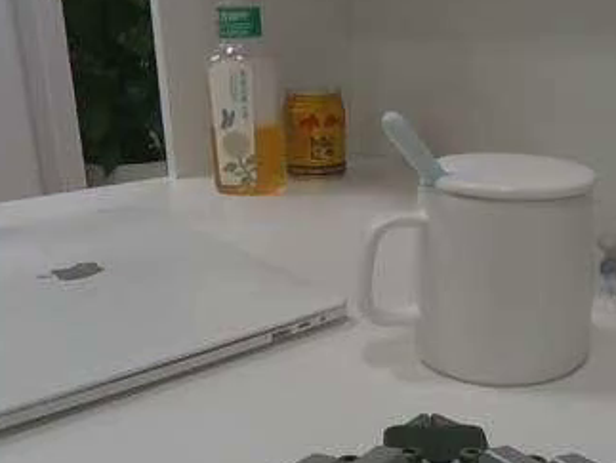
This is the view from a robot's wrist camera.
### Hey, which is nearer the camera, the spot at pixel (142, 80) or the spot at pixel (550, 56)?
the spot at pixel (550, 56)

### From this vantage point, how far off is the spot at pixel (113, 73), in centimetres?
255.2 cm

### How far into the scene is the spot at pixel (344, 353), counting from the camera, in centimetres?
38.8 cm

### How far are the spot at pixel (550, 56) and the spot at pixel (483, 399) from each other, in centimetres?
44.1 cm

